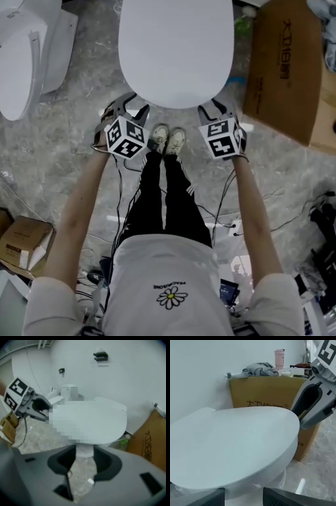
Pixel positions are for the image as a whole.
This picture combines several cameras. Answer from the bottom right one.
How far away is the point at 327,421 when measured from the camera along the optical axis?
1352 mm

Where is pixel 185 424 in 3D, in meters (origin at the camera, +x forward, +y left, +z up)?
(0.458, 0.388, 0.006)

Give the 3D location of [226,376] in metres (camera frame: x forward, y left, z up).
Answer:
(0.776, 0.223, 0.412)

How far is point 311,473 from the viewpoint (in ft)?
2.096

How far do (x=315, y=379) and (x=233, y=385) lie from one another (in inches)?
31.07

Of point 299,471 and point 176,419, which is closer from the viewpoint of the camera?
point 176,419

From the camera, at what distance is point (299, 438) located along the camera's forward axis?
0.682 meters

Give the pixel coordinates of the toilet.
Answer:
(245, 496)

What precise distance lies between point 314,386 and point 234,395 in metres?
0.818

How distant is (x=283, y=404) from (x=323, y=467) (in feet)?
2.191

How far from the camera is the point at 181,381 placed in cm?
55.1

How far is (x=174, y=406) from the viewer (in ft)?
1.804

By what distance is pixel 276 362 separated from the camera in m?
0.929

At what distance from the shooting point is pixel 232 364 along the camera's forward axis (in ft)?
2.839

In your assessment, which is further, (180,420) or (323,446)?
(323,446)

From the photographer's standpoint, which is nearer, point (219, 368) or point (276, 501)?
point (276, 501)

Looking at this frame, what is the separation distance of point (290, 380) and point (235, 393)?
518 mm

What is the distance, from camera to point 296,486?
1.810 feet
